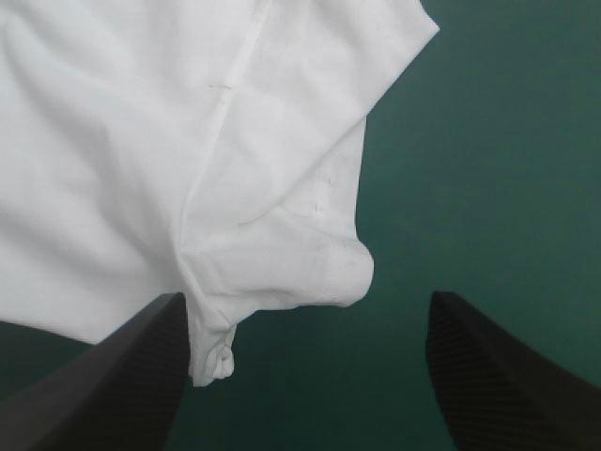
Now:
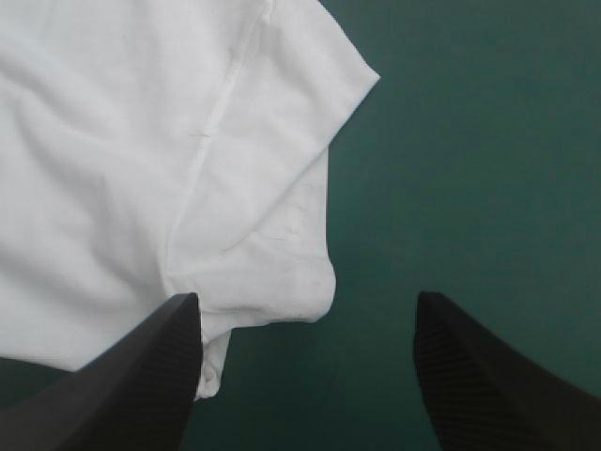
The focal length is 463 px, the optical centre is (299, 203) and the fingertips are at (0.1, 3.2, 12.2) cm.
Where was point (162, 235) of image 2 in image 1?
[176, 203]
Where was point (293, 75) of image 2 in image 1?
[336, 19]
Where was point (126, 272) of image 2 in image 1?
[136, 240]
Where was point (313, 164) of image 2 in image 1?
[352, 130]
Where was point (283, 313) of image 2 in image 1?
[314, 296]
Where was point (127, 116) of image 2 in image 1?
[134, 55]
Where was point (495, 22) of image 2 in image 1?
out of view
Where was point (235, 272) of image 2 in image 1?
[258, 249]
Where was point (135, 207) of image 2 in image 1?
[144, 167]
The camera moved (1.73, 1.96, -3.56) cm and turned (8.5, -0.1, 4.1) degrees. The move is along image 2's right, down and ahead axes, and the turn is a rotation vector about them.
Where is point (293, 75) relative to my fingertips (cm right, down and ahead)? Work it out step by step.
In image 1: (336, 19)
Lens distortion: small
Without the rotation = (336, 19) rotated by (-8.5, 0.1, -4.1) degrees = (325, 93)
Parallax in x = 325 − 293 = 32 px
Pixels from centre = 325 − 299 = 26 px
Depth = (focal length × move right − pixels from centre × move ahead) / parallax = (463 × 1.73 − 26 × (-3.56)) / 32 = (800.99 − (-92.56)) / 32 = 893.55 / 32 = 27.9 cm
Right of the camera = (x − centre x) × depth / focal length = (293 − 299) × 27.9 / 463 = -0.4 cm
Down from the camera = (y − centre y) × depth / focal length = (75 − 203) × 27.9 / 463 = -7.7 cm
From the fingertips = (right, down, depth) − fingertips = (-0.4, -7.7, 27.9) − (0.1, 3.2, 12.2) = (-0.5, -10.9, 15.7) cm
Would closing now pinch that exact spot? no
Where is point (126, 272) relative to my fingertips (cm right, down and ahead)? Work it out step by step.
In image 1: (136, 240)
Lens distortion: small
Without the rotation = (136, 240) rotated by (-8.5, 0.1, -4.1) degrees = (138, 322)
Parallax in y = 322 − 272 = 50 px
Pixels from centre = 322 − 203 = 119 px
Depth = (focal length × move down − pixels from centre × move ahead) / parallax = (463 × 1.96 − 119 × (-3.56)) / 50 = (907.48 − (-423.64)) / 50 = 1331.12 / 50 = 26.6 cm
Right of the camera = (x − centre x) × depth / focal length = (126 − 299) × 26.6 / 463 = -9.9 cm
Down from the camera = (y − centre y) × depth / focal length = (272 − 203) × 26.6 / 463 = 4.0 cm
From the fingertips = (right, down, depth) − fingertips = (-9.9, 4.0, 26.6) − (0.1, 3.2, 12.2) = (-10.0, 0.8, 14.4) cm
Would closing now pinch that exact spot? no
